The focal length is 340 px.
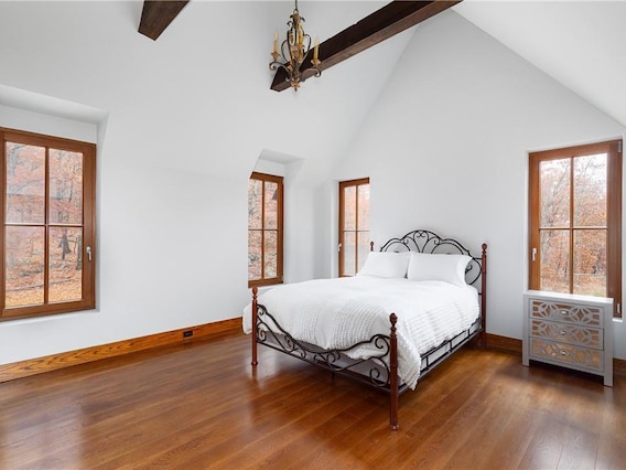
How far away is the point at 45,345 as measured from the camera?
2956mm

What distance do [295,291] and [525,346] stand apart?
2090 millimetres

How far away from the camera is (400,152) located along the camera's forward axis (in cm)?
419

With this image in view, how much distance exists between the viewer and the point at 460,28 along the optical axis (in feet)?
11.8

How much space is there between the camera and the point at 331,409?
7.35ft

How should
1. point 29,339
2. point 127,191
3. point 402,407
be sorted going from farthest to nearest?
point 127,191
point 29,339
point 402,407

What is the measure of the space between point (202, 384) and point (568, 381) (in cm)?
289

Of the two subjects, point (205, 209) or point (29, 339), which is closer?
point (29, 339)

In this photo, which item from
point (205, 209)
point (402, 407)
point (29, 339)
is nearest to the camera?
point (402, 407)

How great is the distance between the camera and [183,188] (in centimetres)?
386

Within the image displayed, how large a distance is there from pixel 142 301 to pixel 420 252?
3.13 metres

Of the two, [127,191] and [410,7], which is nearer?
[410,7]

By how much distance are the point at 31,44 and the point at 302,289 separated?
8.56 ft

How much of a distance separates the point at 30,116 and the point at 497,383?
446 centimetres

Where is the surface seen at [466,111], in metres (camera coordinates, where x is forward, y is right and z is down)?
(3.60, 1.68, -1.34)

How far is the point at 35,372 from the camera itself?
9.50 feet

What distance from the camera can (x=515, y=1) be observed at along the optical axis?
5.52ft

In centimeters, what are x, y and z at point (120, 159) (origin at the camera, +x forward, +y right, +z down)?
(336, -187, -74)

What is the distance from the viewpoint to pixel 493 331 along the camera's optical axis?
3411mm

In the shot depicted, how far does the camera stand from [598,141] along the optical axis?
2881 mm

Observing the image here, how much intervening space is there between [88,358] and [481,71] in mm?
4799

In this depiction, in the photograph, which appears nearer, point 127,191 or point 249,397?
point 249,397

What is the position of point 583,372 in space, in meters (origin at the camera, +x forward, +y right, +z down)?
(2.68, 2.23, 1.13)
